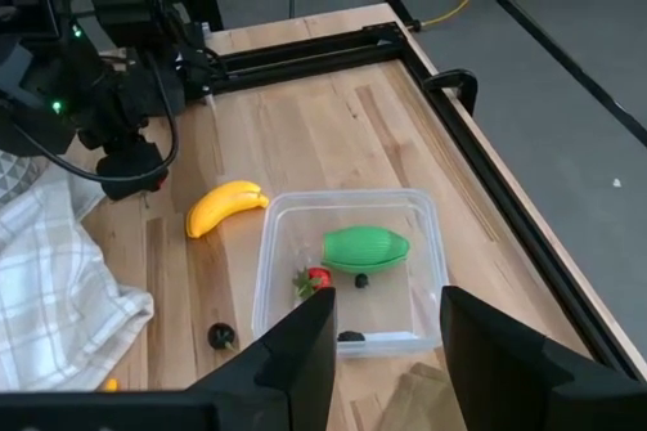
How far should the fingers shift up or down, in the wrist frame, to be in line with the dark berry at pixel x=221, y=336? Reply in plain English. Viewed through the wrist-mounted camera, the dark berry at pixel x=221, y=336 is displaced vertically from the gripper's boresight by 6.9 inches down.
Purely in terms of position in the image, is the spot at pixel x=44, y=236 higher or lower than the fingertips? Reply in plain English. The spot at pixel x=44, y=236 is higher in the image.
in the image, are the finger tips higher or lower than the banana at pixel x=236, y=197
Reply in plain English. In the image, the finger tips appear lower than the banana at pixel x=236, y=197.
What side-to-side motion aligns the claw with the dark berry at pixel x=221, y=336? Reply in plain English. Seen from the wrist camera, the dark berry at pixel x=221, y=336 is offset from the fingertips by 5.4 inches left.
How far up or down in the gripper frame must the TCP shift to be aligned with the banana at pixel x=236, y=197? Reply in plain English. The up/down move of the end effector in its own frame that lines it up with the banana at pixel x=236, y=197 is 3.0 inches down.
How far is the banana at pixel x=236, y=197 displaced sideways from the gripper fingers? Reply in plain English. The horizontal offset in the image from the tool tip to the banana at pixel x=236, y=197 is 5.8 inches left.
